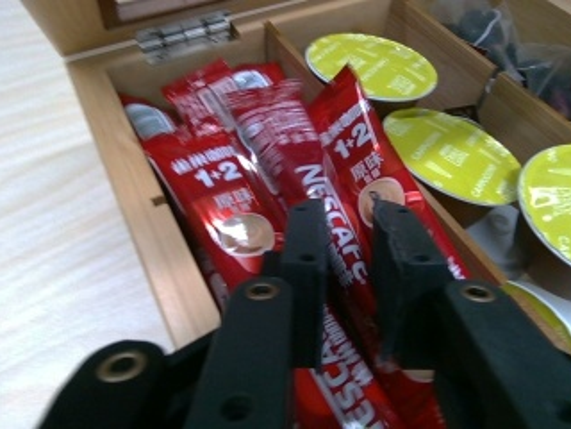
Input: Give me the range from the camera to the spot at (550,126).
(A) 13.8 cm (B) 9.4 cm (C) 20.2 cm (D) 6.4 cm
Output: (A)
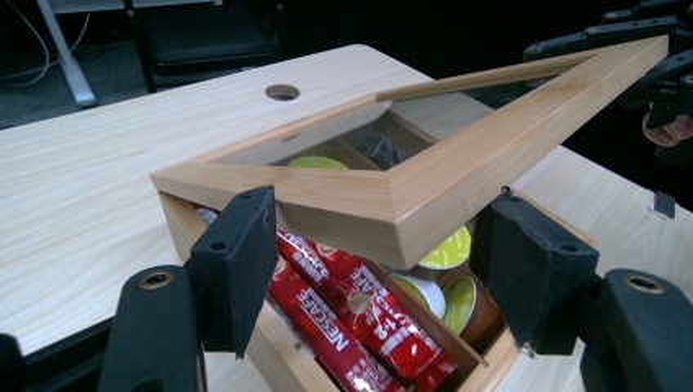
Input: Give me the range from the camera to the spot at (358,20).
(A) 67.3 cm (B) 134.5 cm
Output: (B)
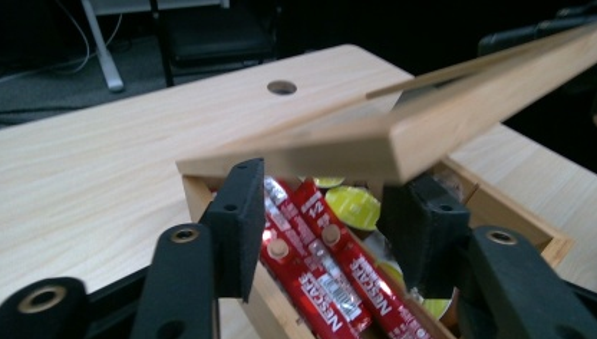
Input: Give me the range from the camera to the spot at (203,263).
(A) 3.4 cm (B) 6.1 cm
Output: (B)
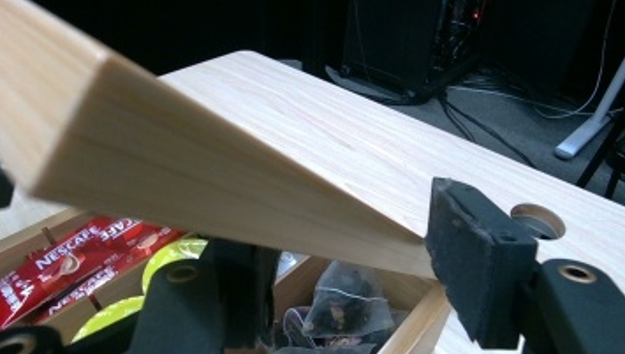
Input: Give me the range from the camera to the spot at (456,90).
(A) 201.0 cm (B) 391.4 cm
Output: (A)
